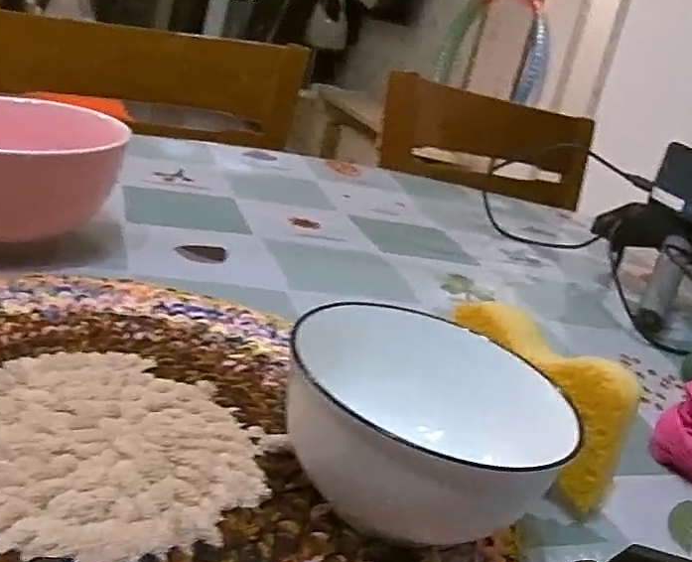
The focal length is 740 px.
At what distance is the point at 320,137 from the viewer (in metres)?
3.891

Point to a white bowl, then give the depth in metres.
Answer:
(433, 420), 0.300 metres

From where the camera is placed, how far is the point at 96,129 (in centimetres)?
49.4

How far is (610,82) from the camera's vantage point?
1.444 meters

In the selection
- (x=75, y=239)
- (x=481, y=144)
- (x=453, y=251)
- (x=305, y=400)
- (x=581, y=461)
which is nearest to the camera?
(x=305, y=400)

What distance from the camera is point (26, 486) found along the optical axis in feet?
0.767

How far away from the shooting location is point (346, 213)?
0.703 metres

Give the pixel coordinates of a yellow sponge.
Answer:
(597, 420)

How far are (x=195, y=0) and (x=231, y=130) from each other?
15.587 ft

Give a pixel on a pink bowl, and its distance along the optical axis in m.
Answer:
(6, 172), 0.379 m

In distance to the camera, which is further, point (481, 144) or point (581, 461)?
point (481, 144)

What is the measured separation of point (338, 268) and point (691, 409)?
27.5 centimetres

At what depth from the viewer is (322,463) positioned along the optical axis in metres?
0.245

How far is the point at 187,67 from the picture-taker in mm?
883

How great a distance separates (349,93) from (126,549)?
425.7 cm

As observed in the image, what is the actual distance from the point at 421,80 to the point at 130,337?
740mm

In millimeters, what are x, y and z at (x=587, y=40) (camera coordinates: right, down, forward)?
(935, -961, 2717)

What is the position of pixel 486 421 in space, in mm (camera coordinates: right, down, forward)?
(57, 56, 293)

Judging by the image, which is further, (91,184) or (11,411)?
(91,184)

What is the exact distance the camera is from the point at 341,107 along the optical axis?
12.619ft
